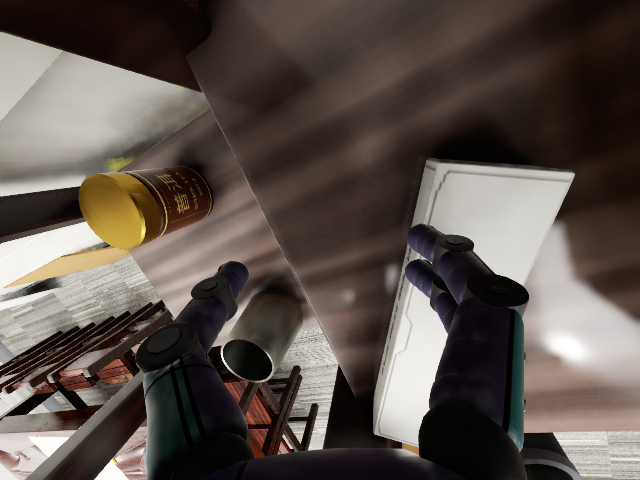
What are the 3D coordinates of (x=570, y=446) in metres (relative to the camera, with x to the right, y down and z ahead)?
(1.672, 1.378, 1.574)

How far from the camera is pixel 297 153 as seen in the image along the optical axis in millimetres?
125

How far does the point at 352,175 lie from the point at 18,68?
222 mm

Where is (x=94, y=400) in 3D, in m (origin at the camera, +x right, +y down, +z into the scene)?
(-2.828, 2.013, 2.957)

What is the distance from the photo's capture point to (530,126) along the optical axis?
0.326 feet

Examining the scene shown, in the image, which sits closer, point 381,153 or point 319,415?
point 381,153

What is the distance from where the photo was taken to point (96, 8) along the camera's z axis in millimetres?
81

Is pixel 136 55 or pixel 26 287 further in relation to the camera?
pixel 26 287

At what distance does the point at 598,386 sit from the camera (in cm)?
13.4

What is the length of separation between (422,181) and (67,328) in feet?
12.252

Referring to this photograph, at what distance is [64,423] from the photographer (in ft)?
5.256

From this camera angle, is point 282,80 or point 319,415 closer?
point 282,80

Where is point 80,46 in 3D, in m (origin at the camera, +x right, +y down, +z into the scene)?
(-0.093, -0.075, 0.091)

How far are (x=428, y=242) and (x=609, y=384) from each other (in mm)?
159

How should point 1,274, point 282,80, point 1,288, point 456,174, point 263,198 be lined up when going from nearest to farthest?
point 456,174
point 282,80
point 263,198
point 1,274
point 1,288

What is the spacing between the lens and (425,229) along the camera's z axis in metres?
0.083

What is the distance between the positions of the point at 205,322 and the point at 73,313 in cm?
342.1

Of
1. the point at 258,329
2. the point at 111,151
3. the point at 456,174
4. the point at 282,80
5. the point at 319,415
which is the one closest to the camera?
the point at 456,174

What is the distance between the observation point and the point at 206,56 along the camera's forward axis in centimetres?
11.8

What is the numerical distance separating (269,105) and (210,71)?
35 millimetres

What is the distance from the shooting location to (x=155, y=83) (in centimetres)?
24.8

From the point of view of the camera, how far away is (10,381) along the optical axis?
1.601 m
